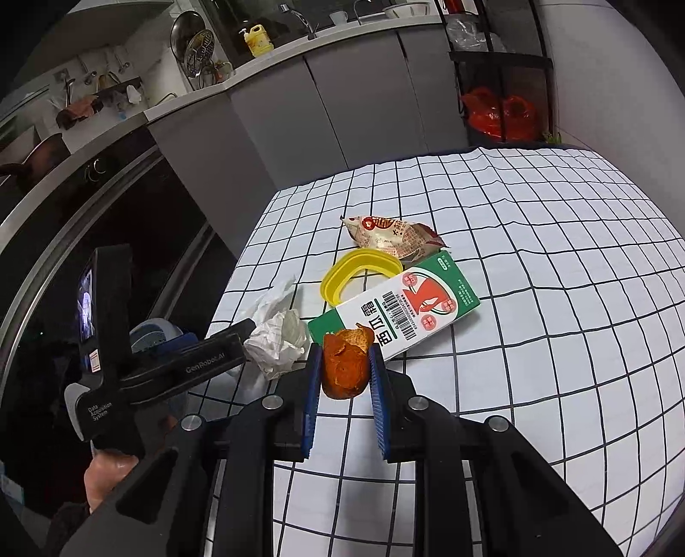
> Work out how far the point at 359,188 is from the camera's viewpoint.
Depth: 15.4 in.
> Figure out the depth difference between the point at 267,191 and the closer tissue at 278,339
It's 34.4 in deeper.
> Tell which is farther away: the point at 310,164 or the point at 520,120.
Probably the point at 310,164.
